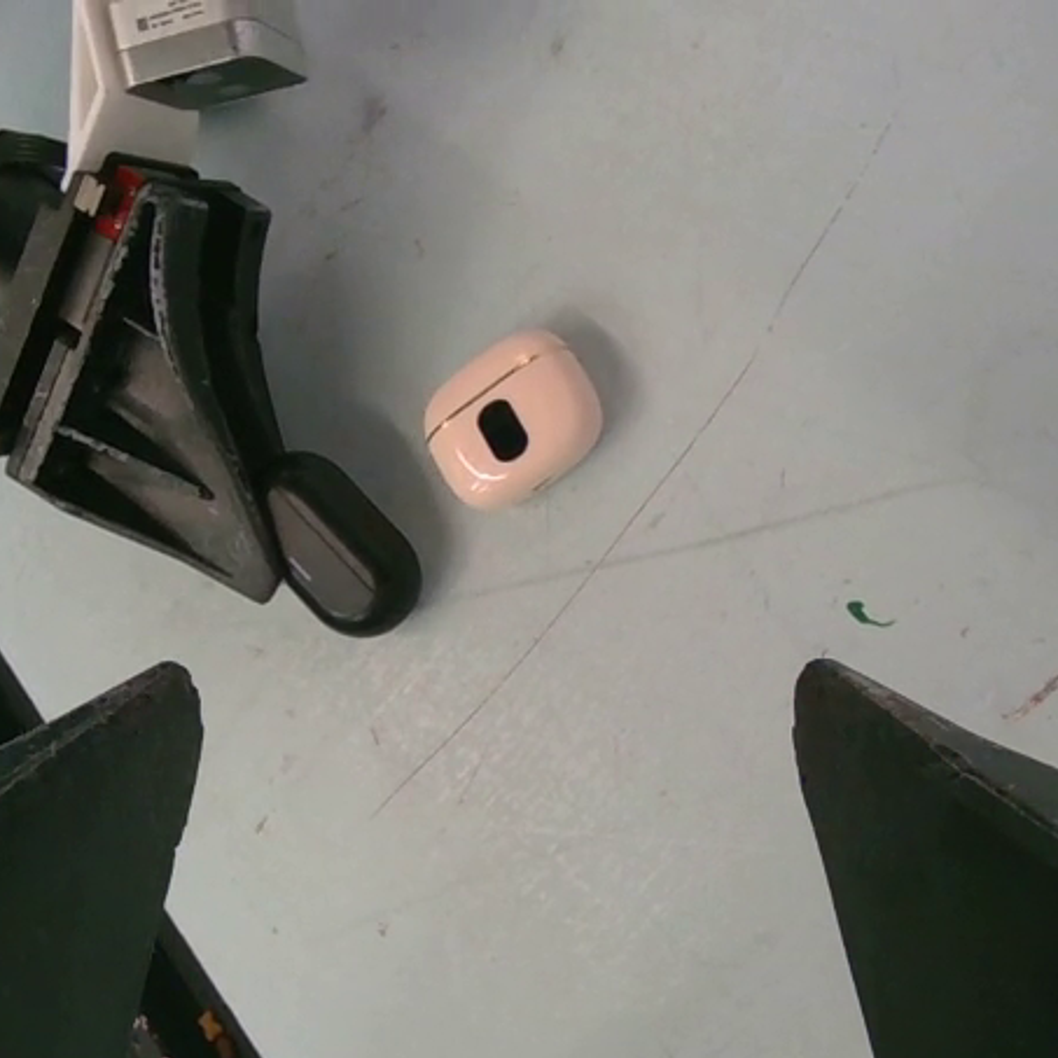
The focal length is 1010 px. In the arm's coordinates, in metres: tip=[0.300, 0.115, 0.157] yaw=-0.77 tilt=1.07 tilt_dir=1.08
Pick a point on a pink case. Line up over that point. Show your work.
Pink case: at (519, 414)
Where the gripper would land: (738, 679)
Offset right in the picture: about -0.055 m
Offset up in the picture: about 0.077 m
Picture right, in the arm's axes = (cos(yaw), sin(yaw)) = (cos(-0.77), sin(-0.77)) = (0.718, -0.696)
Picture up, in the arm's axes = (-sin(yaw), cos(yaw)) = (0.696, 0.718)
Move = offset right * picture right + offset up * picture up = -0.055 * (0.718, -0.696) + 0.077 * (0.696, 0.718) = (0.014, 0.094) m
Target = tip + move = (0.300, 0.115) + (0.014, 0.094) = (0.314, 0.209) m
Distance to move = sqrt(0.014^2 + 0.094^2) = 0.095 m
Lined up to begin with (within 0.02 m)? 0.095 >= 0.02, so no
